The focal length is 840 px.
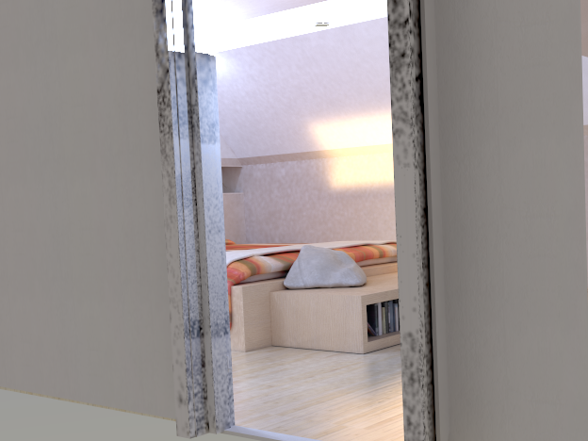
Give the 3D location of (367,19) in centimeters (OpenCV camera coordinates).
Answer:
(58, -157, 658)

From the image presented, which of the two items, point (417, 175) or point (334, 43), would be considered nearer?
point (417, 175)

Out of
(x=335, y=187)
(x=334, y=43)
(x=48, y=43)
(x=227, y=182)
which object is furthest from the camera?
(x=227, y=182)

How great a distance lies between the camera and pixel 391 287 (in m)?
4.60

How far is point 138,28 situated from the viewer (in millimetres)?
3214

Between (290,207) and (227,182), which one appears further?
(227,182)

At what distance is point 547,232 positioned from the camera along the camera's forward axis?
2.16m

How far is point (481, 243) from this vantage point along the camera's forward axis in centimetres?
229

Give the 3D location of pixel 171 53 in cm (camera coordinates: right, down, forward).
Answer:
(-41, -56, 286)

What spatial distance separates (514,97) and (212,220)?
1.17m

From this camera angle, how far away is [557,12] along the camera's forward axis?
2122mm

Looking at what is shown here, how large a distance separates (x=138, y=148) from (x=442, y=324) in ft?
4.81

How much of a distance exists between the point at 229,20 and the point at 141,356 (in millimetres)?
4526

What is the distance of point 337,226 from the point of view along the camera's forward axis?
804cm

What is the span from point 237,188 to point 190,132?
6018mm

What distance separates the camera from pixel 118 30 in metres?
3.29

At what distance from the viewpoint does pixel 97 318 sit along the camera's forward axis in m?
3.47

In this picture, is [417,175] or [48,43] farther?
[48,43]

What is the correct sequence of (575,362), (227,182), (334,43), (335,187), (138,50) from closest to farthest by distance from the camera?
(575,362) < (138,50) < (334,43) < (335,187) < (227,182)

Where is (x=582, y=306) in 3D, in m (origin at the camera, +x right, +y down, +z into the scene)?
(0.74, 0.22, 2.10)

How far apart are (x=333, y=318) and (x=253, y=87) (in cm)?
389

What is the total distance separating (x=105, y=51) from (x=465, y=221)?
173 cm

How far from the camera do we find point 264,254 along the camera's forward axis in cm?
511
